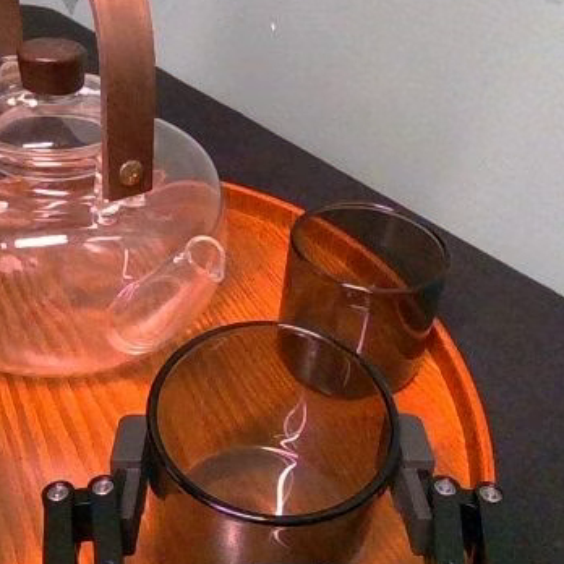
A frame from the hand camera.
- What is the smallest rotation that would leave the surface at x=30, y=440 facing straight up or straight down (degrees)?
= 0
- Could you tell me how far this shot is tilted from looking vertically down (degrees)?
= 54
